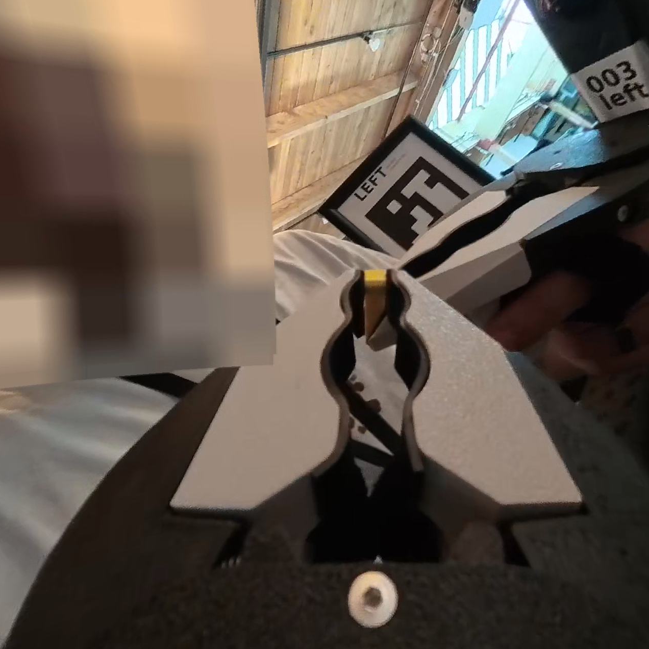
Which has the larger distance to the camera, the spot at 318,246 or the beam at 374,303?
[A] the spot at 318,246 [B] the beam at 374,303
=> A
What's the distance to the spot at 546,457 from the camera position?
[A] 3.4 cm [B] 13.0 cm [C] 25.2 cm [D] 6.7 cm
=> D
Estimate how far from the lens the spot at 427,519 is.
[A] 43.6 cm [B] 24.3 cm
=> B
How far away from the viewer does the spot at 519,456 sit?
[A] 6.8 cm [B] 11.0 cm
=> A
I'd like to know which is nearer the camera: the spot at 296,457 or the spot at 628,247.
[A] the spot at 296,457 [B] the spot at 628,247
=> A
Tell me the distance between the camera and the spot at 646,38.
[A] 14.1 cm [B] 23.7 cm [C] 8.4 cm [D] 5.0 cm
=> A
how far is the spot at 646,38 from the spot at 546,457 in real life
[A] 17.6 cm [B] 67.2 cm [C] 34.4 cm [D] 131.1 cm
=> A
